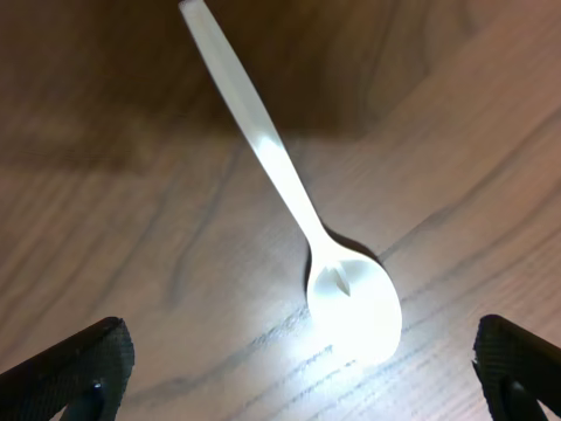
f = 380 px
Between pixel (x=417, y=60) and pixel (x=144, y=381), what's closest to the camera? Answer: pixel (x=417, y=60)
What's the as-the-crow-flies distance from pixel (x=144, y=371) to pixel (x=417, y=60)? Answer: about 0.172 m
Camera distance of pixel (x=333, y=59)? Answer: about 0.141 m
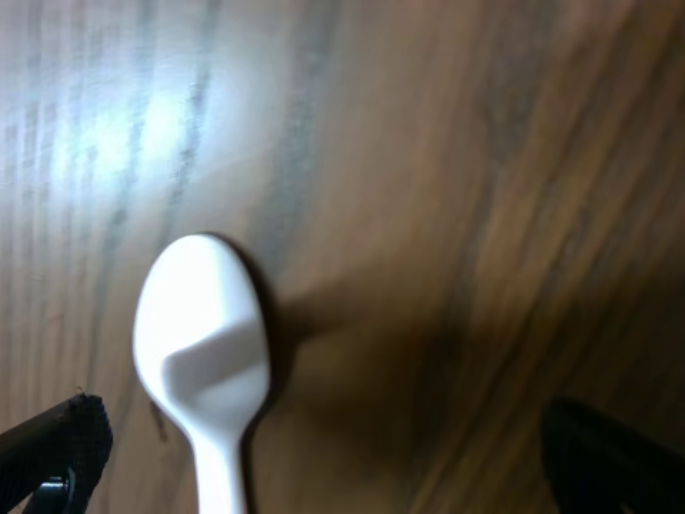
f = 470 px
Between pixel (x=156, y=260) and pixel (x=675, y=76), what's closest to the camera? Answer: pixel (x=675, y=76)
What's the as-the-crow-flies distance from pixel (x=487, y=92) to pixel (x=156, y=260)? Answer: about 0.084 m
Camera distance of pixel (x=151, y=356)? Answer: about 0.114 m
